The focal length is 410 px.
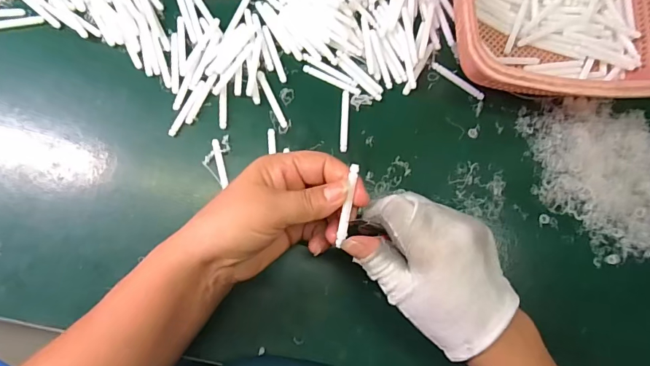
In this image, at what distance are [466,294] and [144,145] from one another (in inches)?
11.73

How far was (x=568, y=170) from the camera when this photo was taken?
1.262 feet

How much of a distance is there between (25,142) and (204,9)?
203 mm

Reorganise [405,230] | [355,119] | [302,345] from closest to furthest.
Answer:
[405,230], [302,345], [355,119]

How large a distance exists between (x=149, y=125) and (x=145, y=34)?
0.289 feet

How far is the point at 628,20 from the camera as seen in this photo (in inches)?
15.77

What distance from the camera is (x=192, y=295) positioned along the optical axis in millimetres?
284

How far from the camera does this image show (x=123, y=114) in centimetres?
37.0

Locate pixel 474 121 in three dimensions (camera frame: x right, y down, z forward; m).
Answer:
(0.145, -0.060, 0.394)

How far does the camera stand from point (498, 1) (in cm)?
40.3

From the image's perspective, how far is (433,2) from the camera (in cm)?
40.6

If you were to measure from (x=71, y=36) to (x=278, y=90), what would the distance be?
19.8 cm

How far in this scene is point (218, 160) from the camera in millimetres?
371

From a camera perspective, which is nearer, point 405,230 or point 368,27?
point 405,230

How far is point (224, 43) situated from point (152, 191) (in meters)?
0.15

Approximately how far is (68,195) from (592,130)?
19.05 inches

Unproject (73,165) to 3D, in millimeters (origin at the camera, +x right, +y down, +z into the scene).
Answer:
(-225, -15, 363)

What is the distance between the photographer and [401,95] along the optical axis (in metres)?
0.40

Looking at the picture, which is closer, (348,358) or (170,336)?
(170,336)

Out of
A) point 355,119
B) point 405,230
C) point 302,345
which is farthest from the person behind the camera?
point 355,119

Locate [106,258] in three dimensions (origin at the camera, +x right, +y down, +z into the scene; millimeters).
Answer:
(-194, 67, 361)

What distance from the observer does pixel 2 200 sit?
1.159ft

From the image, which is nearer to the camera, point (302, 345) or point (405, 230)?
point (405, 230)
